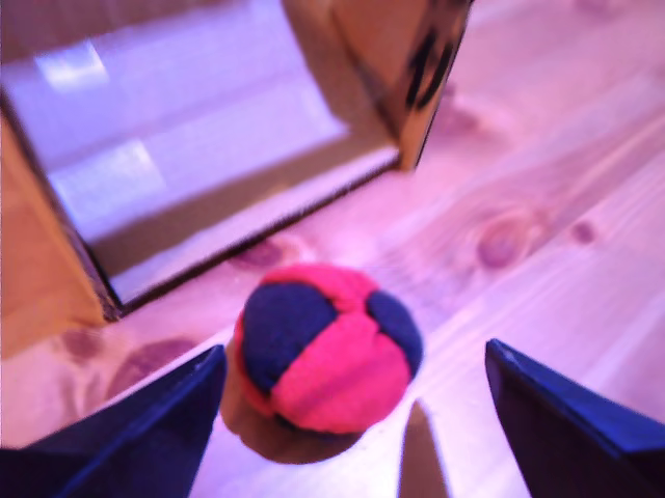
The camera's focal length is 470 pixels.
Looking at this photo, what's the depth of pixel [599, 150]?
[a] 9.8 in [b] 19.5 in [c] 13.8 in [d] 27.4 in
a
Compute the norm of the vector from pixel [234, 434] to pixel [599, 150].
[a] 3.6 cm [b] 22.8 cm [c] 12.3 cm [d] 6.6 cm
b
